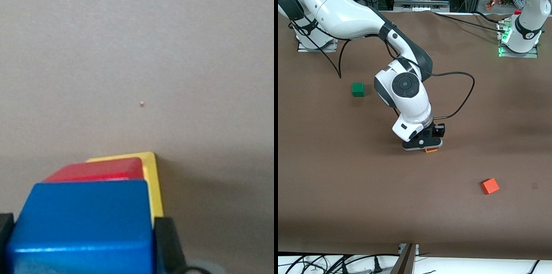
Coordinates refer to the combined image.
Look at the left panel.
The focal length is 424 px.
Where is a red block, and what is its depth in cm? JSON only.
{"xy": [96, 172], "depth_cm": 22.1}
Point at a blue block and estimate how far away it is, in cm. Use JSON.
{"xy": [83, 258], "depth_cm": 13.5}
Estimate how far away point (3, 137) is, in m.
0.330
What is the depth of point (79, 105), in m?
0.318
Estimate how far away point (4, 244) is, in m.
0.141
